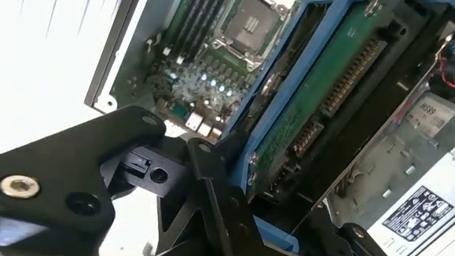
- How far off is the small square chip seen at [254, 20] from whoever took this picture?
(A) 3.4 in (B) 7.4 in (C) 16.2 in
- C
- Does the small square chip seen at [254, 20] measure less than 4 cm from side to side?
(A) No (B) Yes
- A
